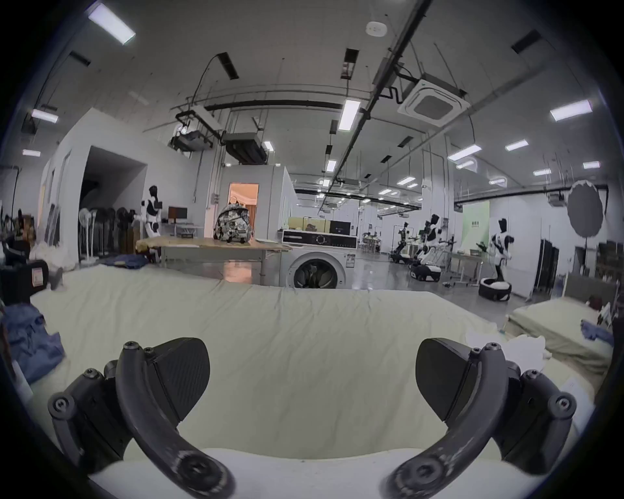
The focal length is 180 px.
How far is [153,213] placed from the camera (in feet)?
9.096

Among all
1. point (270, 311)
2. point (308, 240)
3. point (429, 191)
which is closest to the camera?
point (270, 311)

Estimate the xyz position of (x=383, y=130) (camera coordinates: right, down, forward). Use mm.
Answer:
(2778, -4607, 5811)

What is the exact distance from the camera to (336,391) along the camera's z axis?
277mm

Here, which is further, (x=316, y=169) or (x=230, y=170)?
(x=316, y=169)

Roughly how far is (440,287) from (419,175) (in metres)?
5.698

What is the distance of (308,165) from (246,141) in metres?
3.711

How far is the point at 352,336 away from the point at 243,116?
25.551 ft

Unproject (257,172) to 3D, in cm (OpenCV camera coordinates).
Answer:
(-194.0, -278.9, 608.9)

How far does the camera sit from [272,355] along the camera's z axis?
14.54 inches

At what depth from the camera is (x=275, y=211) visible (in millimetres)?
6290

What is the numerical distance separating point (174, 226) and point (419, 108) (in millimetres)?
6681

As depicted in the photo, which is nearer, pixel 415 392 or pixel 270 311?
pixel 415 392

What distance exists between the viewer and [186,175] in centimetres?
495.8

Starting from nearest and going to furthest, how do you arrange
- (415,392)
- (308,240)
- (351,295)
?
(415,392) < (351,295) < (308,240)

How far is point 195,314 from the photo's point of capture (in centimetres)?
47.9

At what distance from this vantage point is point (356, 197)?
7.556 metres

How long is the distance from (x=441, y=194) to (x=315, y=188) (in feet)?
17.219

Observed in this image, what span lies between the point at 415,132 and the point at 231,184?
7.253 meters

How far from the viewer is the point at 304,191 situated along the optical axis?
7.740 m

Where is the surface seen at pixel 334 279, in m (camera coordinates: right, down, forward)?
(0.186, 0.244, 1.468)

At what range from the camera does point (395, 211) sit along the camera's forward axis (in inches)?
288.79

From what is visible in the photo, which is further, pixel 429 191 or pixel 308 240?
pixel 429 191
